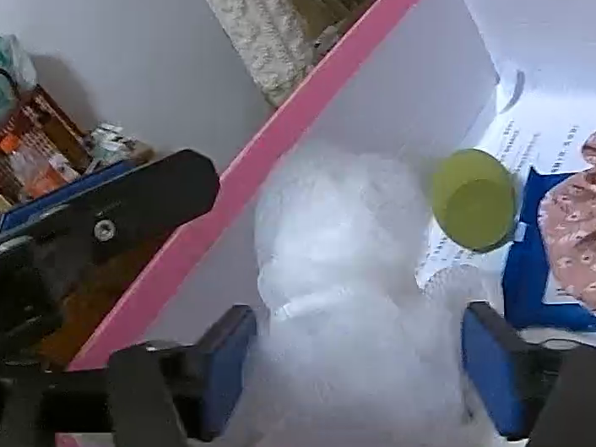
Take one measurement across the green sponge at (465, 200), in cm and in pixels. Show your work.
True size ≈ 4.1 cm
Edges: (430, 200), (519, 200)
Apparent size = 519 − 430 = 89 px
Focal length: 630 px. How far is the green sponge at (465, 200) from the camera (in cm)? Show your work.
Distance = focal length × true size / apparent size = 630 × 4.1 / 89 = 29.0 cm
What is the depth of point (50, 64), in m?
1.266
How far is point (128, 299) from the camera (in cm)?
21.0
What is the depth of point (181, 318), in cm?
22.4
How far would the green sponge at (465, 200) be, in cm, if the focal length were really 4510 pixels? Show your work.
Distance = focal length × true size / apparent size = 4510 × 4.1 / 89 = 207.8 cm
